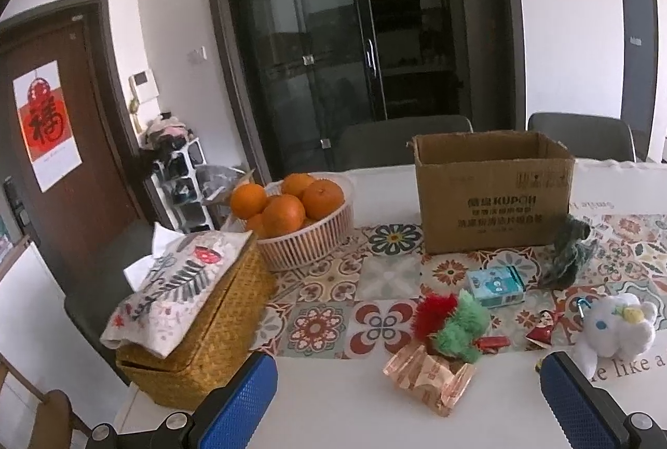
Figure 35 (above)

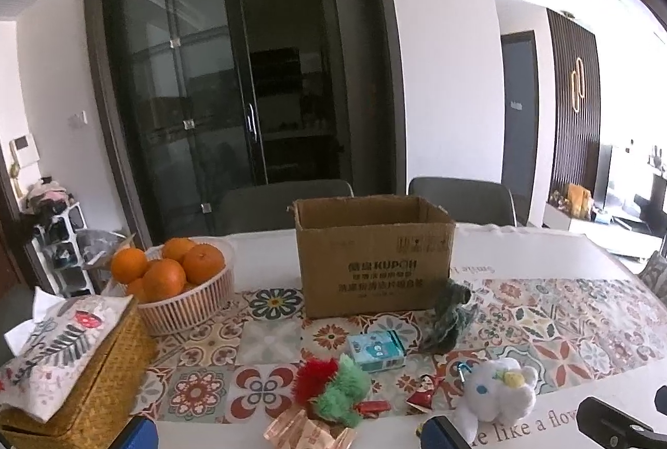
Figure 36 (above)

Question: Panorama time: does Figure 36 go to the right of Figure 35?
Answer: Yes.

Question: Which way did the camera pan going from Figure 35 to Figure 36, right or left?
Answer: Right.

